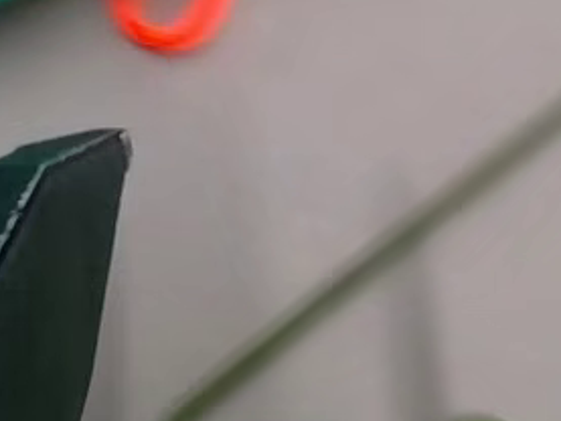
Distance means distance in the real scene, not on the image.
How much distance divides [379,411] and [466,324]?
0.030m

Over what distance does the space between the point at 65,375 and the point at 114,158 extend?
0.030m

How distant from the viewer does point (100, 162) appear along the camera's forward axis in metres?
0.093

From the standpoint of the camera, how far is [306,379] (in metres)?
0.166

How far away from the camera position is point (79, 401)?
3.34 inches

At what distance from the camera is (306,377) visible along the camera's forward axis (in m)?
0.166

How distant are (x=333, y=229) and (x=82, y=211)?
9.5cm

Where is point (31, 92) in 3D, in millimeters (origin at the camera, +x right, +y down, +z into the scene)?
(-47, -23, 153)

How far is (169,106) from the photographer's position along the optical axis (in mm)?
164

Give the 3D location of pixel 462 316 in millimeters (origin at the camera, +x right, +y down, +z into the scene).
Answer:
(42, 24, 186)

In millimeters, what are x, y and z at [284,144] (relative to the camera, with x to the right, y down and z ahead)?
(1, -15, 174)

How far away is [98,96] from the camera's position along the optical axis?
15.8cm

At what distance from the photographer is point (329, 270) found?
0.570 ft

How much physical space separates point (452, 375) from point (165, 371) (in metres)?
0.066

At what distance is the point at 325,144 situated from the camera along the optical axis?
0.587 feet

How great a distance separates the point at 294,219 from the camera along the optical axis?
0.172m
